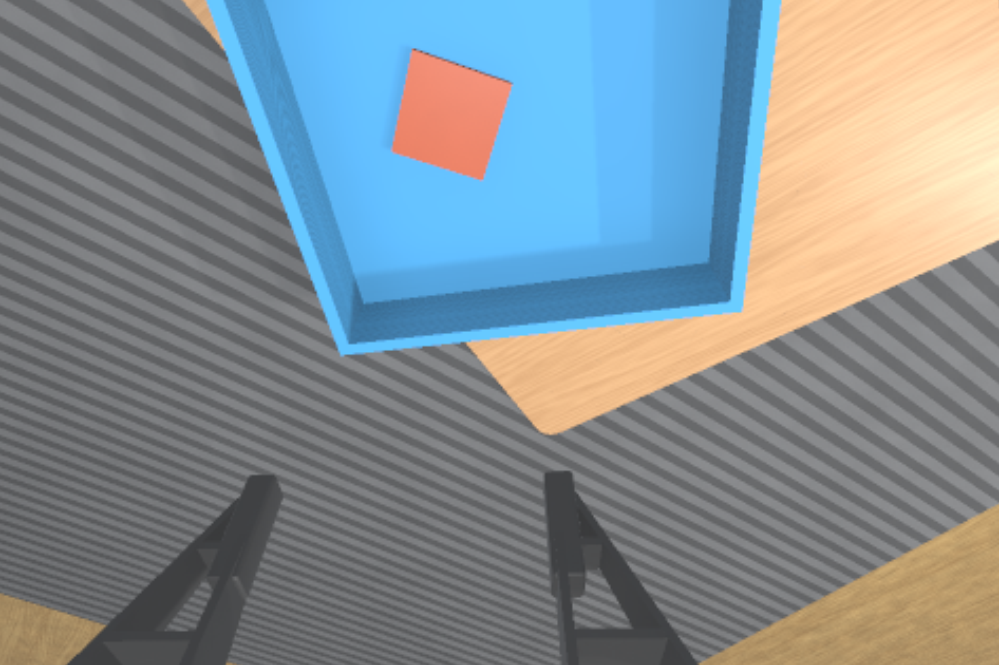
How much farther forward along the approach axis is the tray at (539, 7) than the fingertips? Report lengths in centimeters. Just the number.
21

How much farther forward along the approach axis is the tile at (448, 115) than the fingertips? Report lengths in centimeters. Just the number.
21

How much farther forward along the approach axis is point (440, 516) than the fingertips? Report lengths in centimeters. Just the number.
21

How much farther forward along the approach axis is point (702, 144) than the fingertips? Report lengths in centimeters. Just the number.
21

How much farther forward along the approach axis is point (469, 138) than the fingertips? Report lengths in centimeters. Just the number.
21

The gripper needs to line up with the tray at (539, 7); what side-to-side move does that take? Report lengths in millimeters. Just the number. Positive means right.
38

